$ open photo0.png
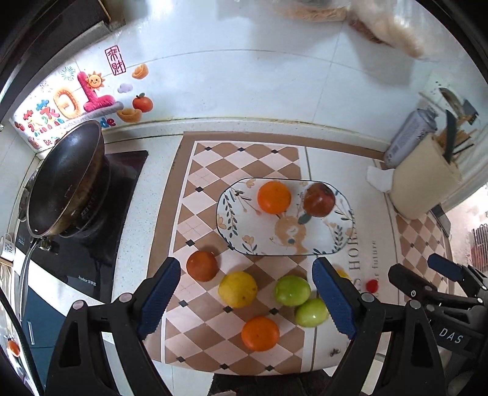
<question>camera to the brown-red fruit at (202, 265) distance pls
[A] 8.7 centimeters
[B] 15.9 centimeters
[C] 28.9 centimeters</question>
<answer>[C] 28.9 centimeters</answer>
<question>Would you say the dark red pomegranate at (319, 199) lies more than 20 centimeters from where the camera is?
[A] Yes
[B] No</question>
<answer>[A] Yes</answer>
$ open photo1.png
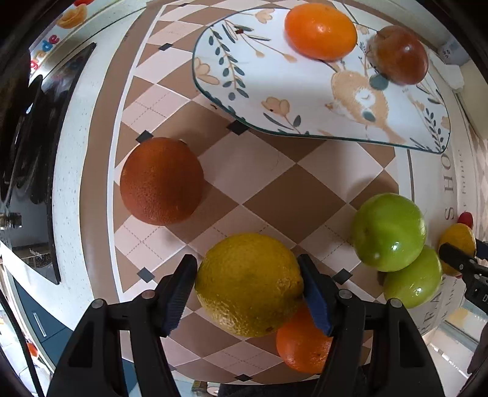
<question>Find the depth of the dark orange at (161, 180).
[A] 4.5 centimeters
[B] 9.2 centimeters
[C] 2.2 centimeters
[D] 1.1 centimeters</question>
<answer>[B] 9.2 centimeters</answer>
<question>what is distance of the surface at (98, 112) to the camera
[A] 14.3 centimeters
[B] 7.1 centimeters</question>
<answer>[A] 14.3 centimeters</answer>
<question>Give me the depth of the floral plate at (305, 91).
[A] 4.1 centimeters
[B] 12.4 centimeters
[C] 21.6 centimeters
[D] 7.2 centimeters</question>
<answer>[B] 12.4 centimeters</answer>
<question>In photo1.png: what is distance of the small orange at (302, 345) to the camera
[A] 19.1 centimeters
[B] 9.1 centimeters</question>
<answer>[B] 9.1 centimeters</answer>
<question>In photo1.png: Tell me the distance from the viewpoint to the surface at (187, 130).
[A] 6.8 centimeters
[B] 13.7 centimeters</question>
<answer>[B] 13.7 centimeters</answer>
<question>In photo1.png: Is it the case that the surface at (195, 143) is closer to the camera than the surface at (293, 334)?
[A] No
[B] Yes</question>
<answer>[A] No</answer>
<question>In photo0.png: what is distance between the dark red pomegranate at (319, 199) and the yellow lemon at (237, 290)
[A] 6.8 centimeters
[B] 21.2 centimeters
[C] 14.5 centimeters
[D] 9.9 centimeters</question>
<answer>[B] 21.2 centimeters</answer>
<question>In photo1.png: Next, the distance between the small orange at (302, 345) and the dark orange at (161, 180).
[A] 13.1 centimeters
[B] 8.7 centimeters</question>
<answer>[A] 13.1 centimeters</answer>
